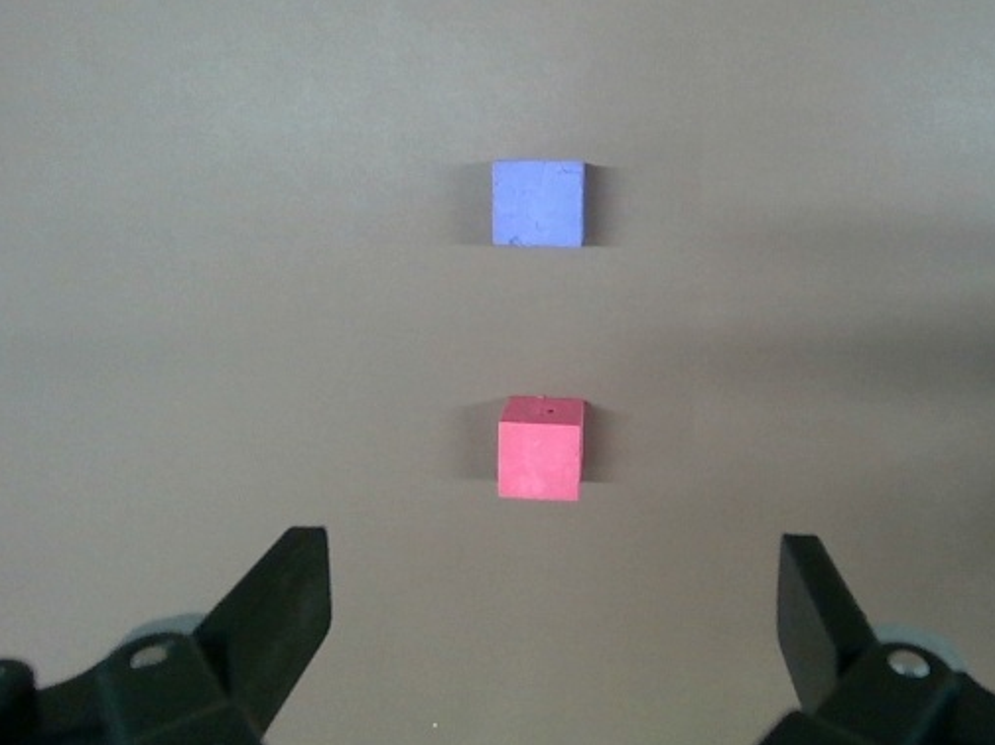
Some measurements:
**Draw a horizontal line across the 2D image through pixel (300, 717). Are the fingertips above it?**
Yes

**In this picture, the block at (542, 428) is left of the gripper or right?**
left

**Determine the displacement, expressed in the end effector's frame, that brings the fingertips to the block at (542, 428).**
Left by 34 mm, then down by 74 mm, then forward by 388 mm

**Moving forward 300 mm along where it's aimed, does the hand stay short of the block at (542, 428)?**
Yes

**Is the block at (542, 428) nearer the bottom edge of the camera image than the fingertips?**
No

